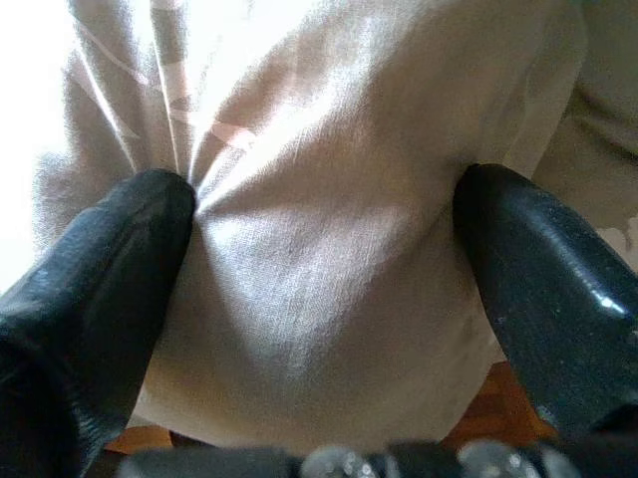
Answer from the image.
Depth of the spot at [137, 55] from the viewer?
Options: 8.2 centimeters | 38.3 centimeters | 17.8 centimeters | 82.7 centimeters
8.2 centimeters
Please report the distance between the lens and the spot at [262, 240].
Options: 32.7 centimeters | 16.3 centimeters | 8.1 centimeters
8.1 centimeters
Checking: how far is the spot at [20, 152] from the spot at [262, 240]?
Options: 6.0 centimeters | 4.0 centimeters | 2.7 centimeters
6.0 centimeters
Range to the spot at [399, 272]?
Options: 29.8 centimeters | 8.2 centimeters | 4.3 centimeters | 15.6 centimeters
8.2 centimeters
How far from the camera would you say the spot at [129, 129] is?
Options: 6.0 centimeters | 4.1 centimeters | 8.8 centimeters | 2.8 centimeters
8.8 centimeters
